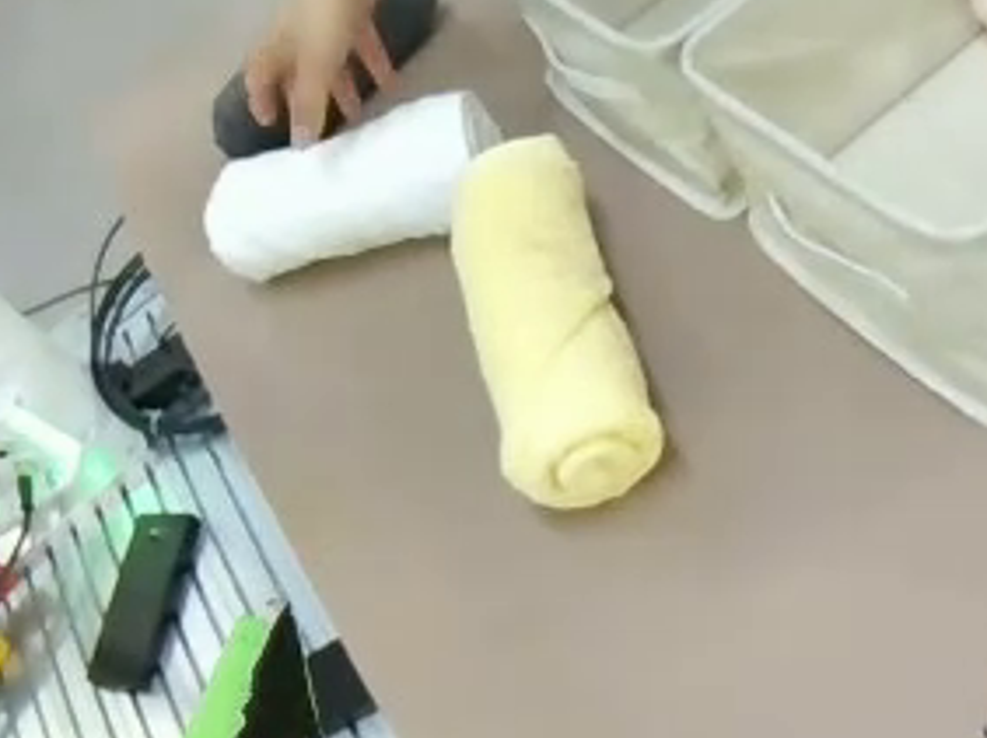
Please report the distance between the lens and the pale yellow towel at [582, 438]. Report lengths in meters. Answer in JSON.
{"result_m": 0.626}
gripper aperture needed for the pale yellow towel at [582, 438] (meters)? Answer in JSON.
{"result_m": 0.076}
